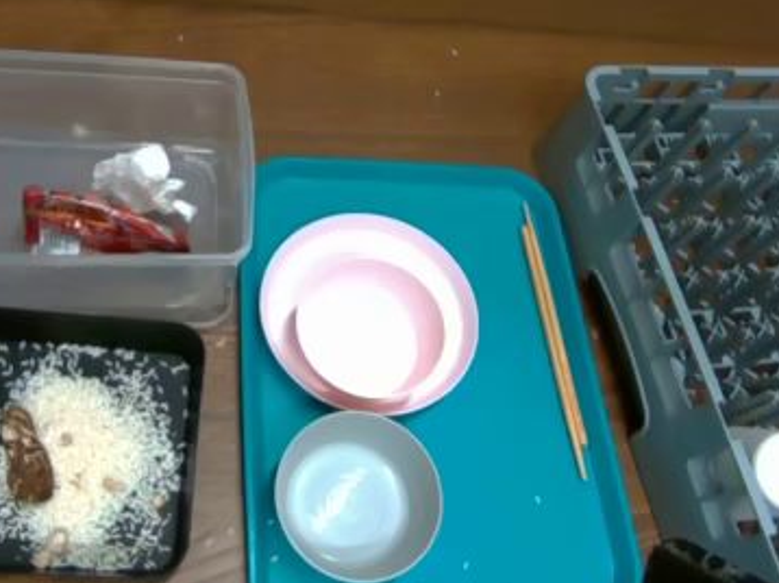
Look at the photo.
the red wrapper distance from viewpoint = 566 mm.
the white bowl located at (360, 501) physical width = 122 mm.
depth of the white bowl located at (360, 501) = 535 mm.
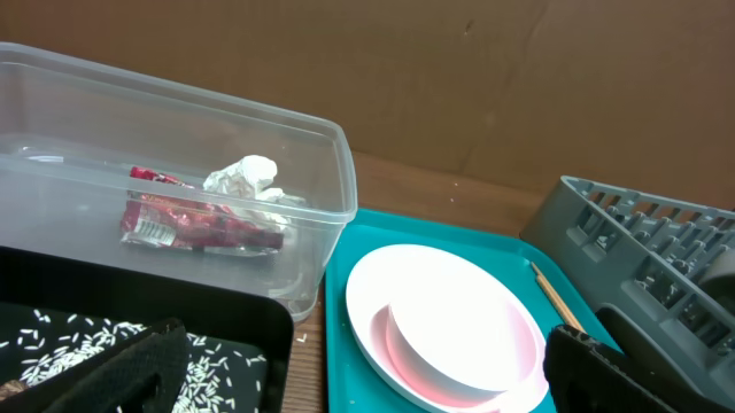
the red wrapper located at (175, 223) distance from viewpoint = 235 mm.
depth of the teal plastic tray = 265 mm.
